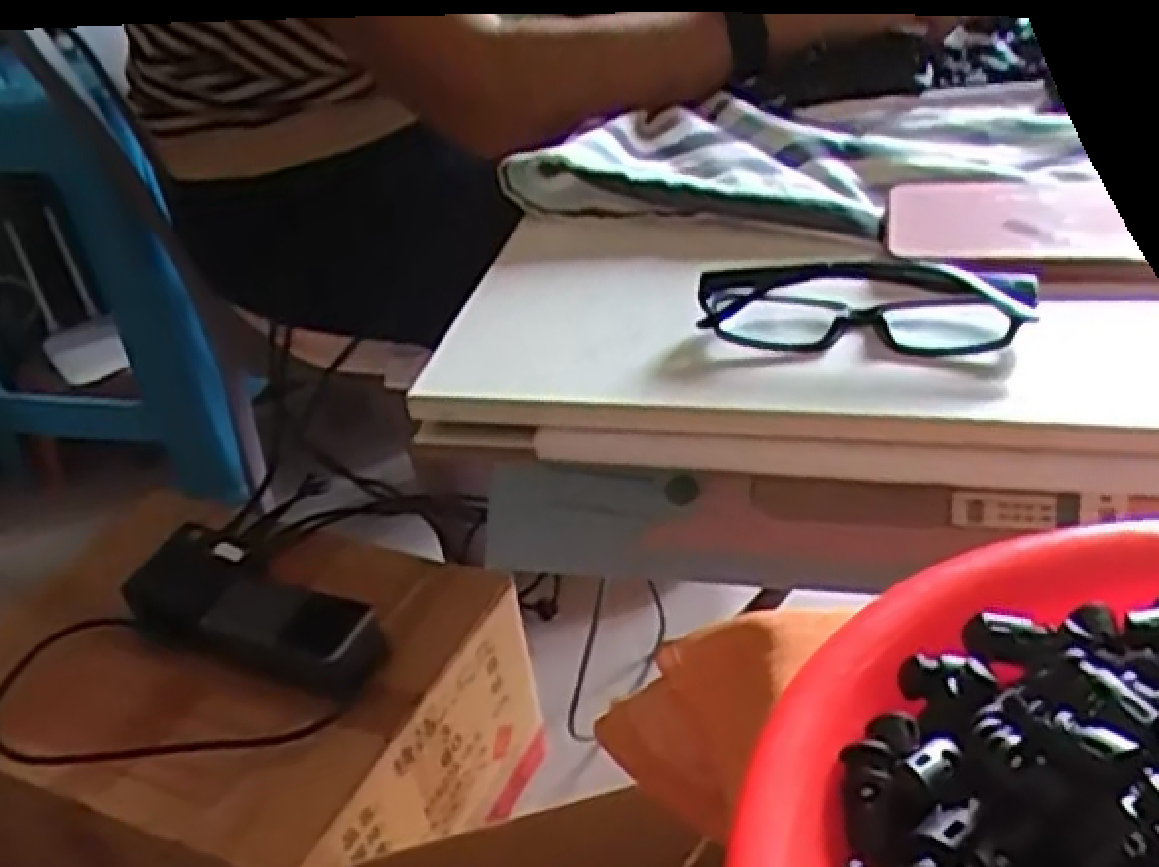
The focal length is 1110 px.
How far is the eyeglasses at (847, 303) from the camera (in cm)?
47.2
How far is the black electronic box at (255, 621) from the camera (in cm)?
81.8
